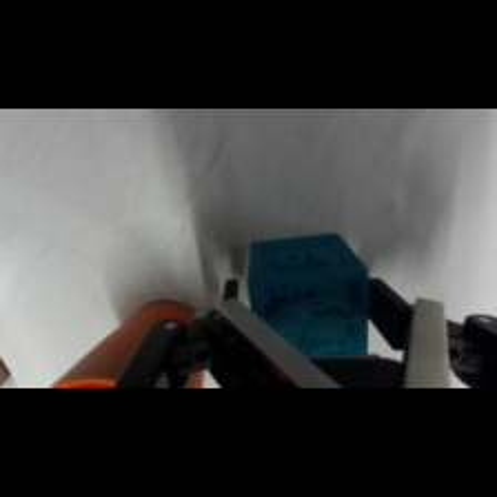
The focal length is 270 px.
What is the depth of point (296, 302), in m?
0.125
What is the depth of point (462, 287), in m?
0.168
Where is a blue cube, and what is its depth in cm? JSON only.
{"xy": [313, 291], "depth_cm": 12.3}
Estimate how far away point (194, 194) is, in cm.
15.8
